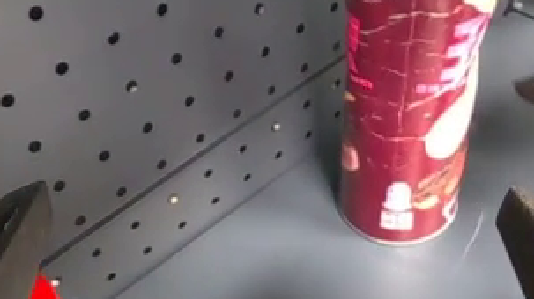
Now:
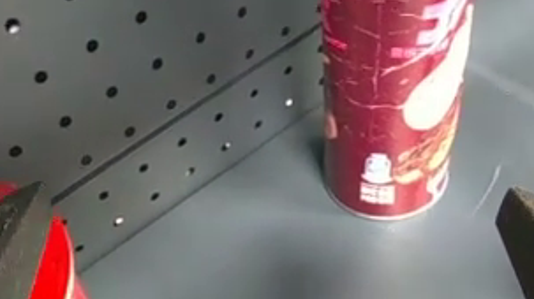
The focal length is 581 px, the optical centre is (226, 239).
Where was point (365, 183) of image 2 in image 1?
[386, 211]
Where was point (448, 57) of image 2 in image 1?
[465, 92]
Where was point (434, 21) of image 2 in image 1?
[456, 60]
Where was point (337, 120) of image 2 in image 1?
[359, 153]
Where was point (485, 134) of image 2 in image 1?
[485, 166]
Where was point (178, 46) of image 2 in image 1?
[208, 85]
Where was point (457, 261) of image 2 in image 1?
[469, 283]
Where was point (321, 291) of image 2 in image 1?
out of view
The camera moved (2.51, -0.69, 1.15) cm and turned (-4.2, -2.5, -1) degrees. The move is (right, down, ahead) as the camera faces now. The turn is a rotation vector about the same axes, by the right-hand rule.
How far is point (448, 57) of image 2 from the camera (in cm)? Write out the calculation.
Same point in image 1: (465, 92)
Lens distortion: small
With the camera's turn undone = (465, 92) rotated by (4.2, 2.5, 1) degrees = (504, 47)
Shift in x = 504 - 448 = 56 px
Pixels from centre = 504 - 226 = 278 px
Depth = (focal length * move right - pixels from centre * move ahead) / shift = (581 * 2.51 - 278 * 1.15) / 56 = (1458.31 - 319.7) / 56 = 1138.61 / 56 = 20.3 cm
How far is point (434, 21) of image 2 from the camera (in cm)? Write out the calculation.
Same point in image 1: (456, 60)
Lens distortion: small
With the camera's turn undone = (456, 60) rotated by (4.2, 2.5, 1) degrees = (496, 13)
Shift in x = 496 - 434 = 62 px
Pixels from centre = 496 - 226 = 270 px
Depth = (focal length * move right - pixels from centre * move ahead) / shift = (581 * 2.51 - 270 * 1.15) / 62 = (1458.31 - 310.5) / 62 = 1147.81 / 62 = 18.5 cm
